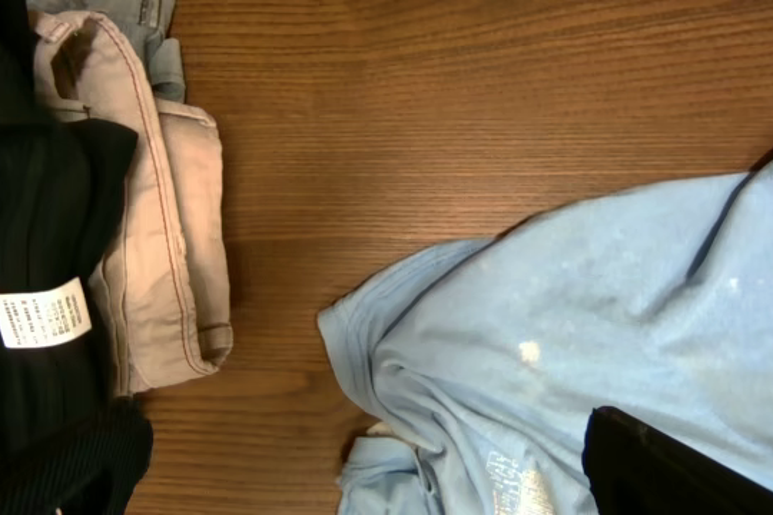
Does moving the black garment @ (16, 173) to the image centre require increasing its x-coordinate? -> yes
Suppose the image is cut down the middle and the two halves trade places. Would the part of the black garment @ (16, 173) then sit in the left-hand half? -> no
